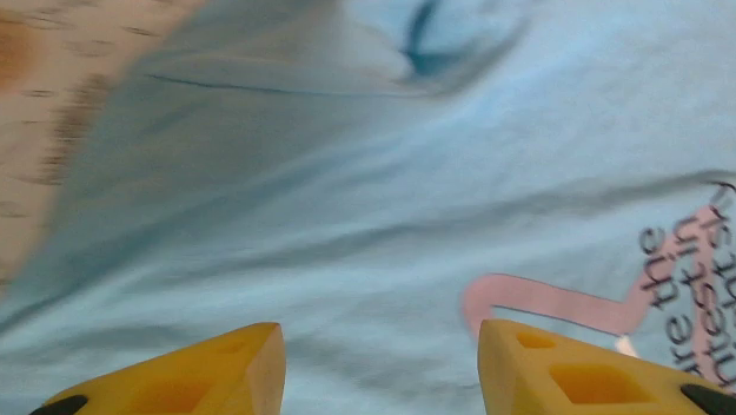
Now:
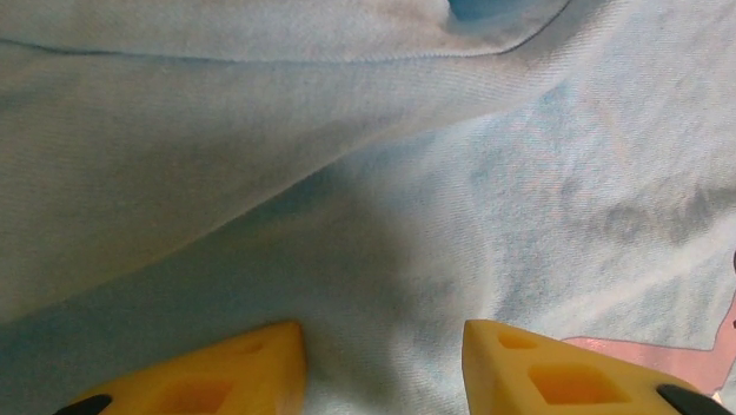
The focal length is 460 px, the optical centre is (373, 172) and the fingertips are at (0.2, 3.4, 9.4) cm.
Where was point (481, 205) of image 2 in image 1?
[432, 186]
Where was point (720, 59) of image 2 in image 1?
[631, 99]
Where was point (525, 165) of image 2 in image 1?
[465, 164]
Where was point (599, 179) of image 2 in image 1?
[523, 174]
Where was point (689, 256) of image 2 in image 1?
[598, 231]
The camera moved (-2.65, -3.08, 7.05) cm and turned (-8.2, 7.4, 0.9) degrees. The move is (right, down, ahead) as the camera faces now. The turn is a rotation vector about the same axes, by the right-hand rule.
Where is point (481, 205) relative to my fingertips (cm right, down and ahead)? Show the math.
Same point in image 1: (432, 186)
Lens distortion: small
Corrected for the turn = (432, 186) rotated by (8.2, -7.4, -0.9) degrees = (372, 120)
Parallax in x = 372 - 481 = -109 px
Pixels from centre = 372 - 373 = -1 px
Depth = (focal length · move right - pixels from centre · move ahead) / parallax = (460 · (-2.65) - (-1) · 7.05) / (-109) = (-1219 - (-7.05)) / (-109) = -1211.95 / (-109) = 11.1 cm
Right of the camera = (x - centre x) · depth / focal length = (481 - 373) · 11.1 / 460 = 2.6 cm
Down from the camera = (y - centre y) · depth / focal length = (205 - 172) · 11.1 / 460 = 0.8 cm
From the fingertips = (right, down, depth) - fingertips = (2.6, 0.8, 11.1) - (0.2, 3.4, 9.4) = (2.4, -2.6, 1.7) cm
If I closed now, would that point be between the fingertips? no
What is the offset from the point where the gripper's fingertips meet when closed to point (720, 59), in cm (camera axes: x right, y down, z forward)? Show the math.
Same point in image 1: (631, 99)
Lens distortion: small
Corrected for the turn = (631, 99) rotated by (8.2, -7.4, -0.9) degrees = (563, 33)
Parallax in x = 563 - 720 = -157 px
Pixels from centre = 563 - 373 = 190 px
Depth = (focal length · move right - pixels from centre · move ahead) / parallax = (460 · (-2.65) - 190 · 7.05) / (-157) = (-1219 - 1339.5) / (-157) = -2558.5 / (-157) = 16.3 cm
Right of the camera = (x - centre x) · depth / focal length = (720 - 373) · 16.3 / 460 = 12.3 cm
Down from the camera = (y - centre y) · depth / focal length = (59 - 172) · 16.3 / 460 = -4.0 cm
From the fingertips = (right, down, depth) - fingertips = (12.3, -4.0, 16.3) - (0.2, 3.4, 9.4) = (12.1, -7.4, 6.9) cm
If I closed now, would that point be between the fingertips? no
